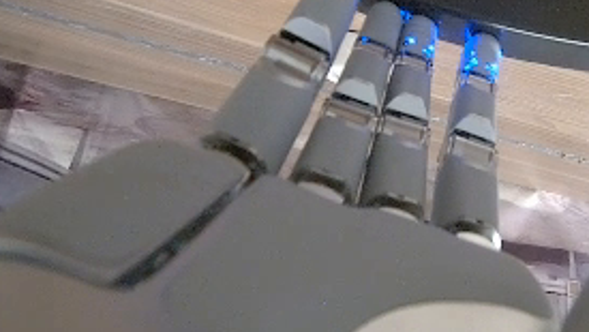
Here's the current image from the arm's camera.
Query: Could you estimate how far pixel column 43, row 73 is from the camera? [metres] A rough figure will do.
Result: Pixel column 43, row 73 sits about 0.49 m away.
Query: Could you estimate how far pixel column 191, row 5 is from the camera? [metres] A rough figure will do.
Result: Pixel column 191, row 5 sits about 0.26 m away.
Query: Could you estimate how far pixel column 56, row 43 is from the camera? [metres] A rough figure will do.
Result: Pixel column 56, row 43 sits about 0.39 m away.
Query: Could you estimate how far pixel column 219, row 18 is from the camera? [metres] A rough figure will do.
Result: Pixel column 219, row 18 sits about 0.26 m away.
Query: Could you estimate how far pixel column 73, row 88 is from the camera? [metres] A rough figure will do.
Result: Pixel column 73, row 88 sits about 0.52 m away.
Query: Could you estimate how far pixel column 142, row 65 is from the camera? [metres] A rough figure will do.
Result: Pixel column 142, row 65 sits about 0.39 m away.
